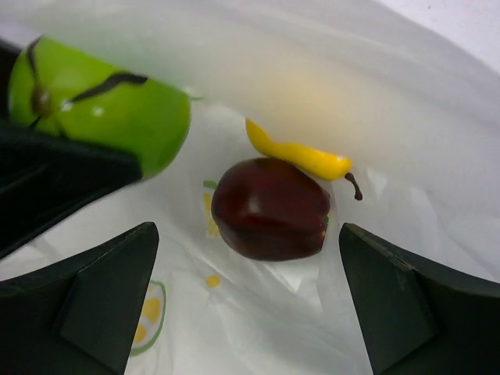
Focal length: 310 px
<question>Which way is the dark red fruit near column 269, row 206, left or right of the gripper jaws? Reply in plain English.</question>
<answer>With the gripper as reference, the dark red fruit near column 269, row 206 sits to the right.</answer>
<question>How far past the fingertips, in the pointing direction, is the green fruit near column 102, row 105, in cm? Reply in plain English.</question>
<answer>In the gripper's forward direction, the gap from the tips to the green fruit near column 102, row 105 measures 1.7cm.</answer>
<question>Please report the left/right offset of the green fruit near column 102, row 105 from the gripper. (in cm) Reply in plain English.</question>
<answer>In the left-right direction, the green fruit near column 102, row 105 is displaced from the claw by 5.5cm to the left.</answer>
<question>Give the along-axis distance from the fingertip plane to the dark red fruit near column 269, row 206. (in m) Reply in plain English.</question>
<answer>The gripper's remaining advance to be level with the dark red fruit near column 269, row 206 is 0.045m.</answer>
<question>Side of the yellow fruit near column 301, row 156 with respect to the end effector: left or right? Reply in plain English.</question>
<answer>Relative to my fingers, the yellow fruit near column 301, row 156 is on my right.</answer>
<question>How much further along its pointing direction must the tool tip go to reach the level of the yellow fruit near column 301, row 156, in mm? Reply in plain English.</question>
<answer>The axial distance from the jaws to the yellow fruit near column 301, row 156 is 101mm.</answer>
